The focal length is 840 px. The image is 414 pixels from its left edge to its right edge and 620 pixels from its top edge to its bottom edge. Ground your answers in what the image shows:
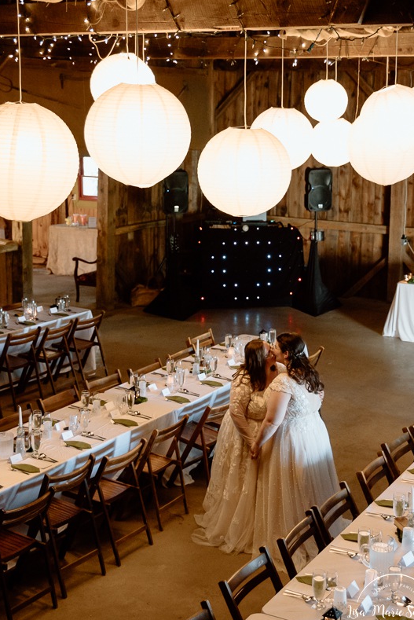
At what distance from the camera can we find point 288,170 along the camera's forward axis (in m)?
4.98

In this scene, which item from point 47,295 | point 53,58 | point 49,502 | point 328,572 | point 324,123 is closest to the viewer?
point 328,572

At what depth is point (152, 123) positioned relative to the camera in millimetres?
4276

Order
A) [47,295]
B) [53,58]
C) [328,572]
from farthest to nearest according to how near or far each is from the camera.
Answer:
[47,295], [53,58], [328,572]

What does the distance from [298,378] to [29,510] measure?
6.55ft

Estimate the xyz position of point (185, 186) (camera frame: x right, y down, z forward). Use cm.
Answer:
(-33, -191, 1297)

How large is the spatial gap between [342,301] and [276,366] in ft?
26.4

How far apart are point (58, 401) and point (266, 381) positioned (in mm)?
1826

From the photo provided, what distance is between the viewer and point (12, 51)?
33.8 ft

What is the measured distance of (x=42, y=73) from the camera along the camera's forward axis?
37.2 feet

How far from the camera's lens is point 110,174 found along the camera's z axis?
15.0ft

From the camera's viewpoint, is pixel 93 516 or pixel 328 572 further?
pixel 93 516

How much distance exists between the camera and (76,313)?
9741mm

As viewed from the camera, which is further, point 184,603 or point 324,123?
point 324,123

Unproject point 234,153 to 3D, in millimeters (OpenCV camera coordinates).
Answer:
(156, -887, 4760)

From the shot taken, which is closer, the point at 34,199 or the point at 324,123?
the point at 34,199

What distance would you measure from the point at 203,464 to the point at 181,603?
72.7 inches

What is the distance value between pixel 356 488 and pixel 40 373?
12.3ft

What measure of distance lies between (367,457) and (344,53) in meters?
4.47

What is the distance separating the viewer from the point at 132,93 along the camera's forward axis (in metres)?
4.27

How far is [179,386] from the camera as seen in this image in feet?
23.5

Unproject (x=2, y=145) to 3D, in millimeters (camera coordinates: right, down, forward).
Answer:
(-1005, -808, 4116)

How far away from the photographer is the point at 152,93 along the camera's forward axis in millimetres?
4297
